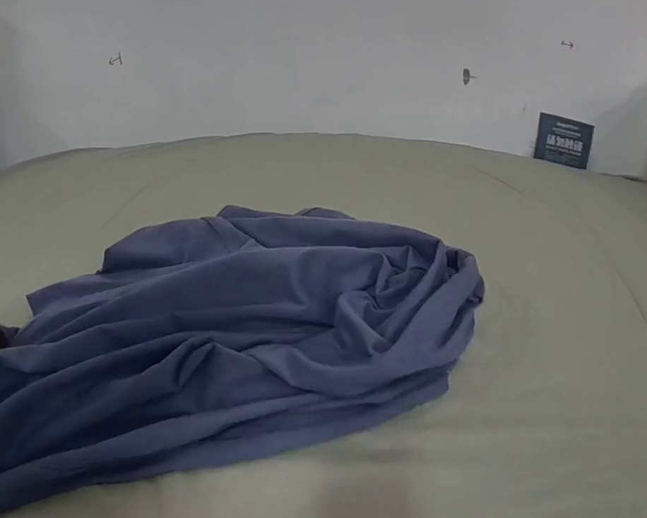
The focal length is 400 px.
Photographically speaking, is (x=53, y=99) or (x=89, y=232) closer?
(x=89, y=232)

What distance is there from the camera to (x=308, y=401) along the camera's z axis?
0.698ft

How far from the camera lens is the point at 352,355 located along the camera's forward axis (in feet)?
0.774

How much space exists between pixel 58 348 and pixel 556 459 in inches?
12.55

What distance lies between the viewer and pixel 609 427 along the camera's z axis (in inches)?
8.04

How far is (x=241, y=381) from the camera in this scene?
22.0cm

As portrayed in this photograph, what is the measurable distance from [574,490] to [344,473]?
0.436ft

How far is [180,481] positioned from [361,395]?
112mm

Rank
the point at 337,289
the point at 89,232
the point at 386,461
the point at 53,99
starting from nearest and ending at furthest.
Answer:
the point at 386,461 → the point at 337,289 → the point at 89,232 → the point at 53,99

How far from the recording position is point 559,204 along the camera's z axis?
0.575 m

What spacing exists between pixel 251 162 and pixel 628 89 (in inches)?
42.51

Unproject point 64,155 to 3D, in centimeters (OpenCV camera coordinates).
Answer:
(-75.0, -35.1, 103.1)

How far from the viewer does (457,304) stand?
0.269 m

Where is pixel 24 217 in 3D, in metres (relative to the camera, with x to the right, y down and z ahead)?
(-0.500, -0.104, 0.568)

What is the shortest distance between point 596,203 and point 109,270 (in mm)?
740

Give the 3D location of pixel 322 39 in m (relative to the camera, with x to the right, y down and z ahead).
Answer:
(-0.006, -0.598, 1.006)

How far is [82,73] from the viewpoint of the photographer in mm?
1080

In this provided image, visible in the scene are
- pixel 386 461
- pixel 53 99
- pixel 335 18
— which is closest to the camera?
pixel 386 461

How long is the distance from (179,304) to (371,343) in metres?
0.132

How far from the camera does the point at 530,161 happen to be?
88.9 cm

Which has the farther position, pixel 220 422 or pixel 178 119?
pixel 178 119

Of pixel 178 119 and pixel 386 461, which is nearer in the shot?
pixel 386 461

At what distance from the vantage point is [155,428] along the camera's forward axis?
0.192m
